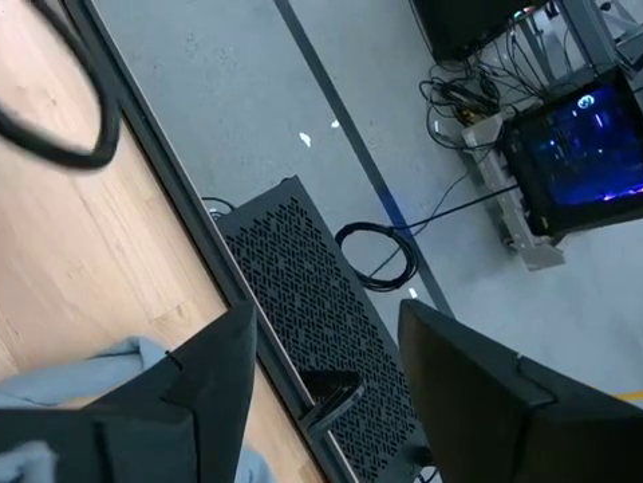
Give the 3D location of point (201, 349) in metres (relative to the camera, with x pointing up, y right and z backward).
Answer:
(-0.019, -0.021, -0.075)

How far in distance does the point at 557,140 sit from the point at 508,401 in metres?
2.180

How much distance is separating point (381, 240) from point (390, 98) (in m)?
0.686

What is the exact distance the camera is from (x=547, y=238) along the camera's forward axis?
83.14 inches

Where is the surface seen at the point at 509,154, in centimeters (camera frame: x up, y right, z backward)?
(39.3, 85.0, -205.1)

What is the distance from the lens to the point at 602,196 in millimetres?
1903

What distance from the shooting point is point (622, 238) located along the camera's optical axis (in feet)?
9.716

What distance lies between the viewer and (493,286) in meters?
2.096

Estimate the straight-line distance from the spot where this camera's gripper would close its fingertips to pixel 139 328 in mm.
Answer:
280

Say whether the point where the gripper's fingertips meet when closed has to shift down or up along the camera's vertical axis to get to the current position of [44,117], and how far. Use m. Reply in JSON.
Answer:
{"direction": "up", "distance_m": 0.120}

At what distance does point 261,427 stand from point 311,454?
59 mm

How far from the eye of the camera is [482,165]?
206.4 cm

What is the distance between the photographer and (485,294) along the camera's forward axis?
6.712 ft

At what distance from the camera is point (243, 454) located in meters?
0.331

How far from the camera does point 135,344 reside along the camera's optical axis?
311 mm

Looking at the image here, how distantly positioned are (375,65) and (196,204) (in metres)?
1.807

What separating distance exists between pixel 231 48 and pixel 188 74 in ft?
0.721

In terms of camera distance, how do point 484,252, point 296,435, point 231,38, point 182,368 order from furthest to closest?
point 484,252, point 231,38, point 296,435, point 182,368

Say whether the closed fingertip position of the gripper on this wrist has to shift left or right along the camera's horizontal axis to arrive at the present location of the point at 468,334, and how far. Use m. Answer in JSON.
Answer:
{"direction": "right", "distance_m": 0.027}

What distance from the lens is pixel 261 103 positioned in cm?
155.6

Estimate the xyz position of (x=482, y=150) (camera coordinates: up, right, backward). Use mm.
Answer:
(413, 731, -2051)

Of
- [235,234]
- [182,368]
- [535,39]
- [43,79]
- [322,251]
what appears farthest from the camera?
[535,39]

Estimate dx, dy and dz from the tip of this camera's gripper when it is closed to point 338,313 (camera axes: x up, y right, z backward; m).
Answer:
(-0.113, 0.028, -0.697)

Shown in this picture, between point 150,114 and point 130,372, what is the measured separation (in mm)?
215

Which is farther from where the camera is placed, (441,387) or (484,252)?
(484,252)

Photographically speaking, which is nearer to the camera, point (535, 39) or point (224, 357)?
point (224, 357)

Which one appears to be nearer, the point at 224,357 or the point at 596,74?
the point at 224,357
